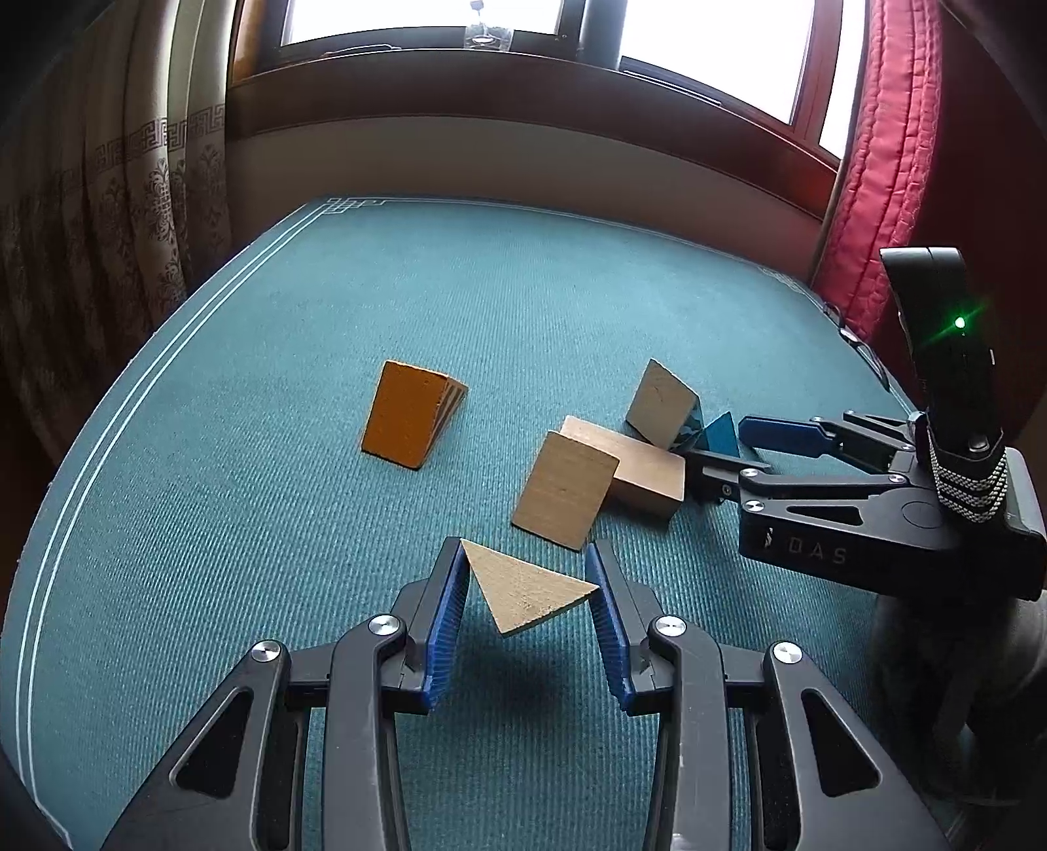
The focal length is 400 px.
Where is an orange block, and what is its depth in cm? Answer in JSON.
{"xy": [416, 400], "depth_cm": 16.5}
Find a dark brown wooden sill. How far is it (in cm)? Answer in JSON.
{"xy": [594, 110], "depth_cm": 42.7}
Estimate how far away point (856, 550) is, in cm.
8.6
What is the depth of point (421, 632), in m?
0.07
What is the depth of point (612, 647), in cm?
7.7
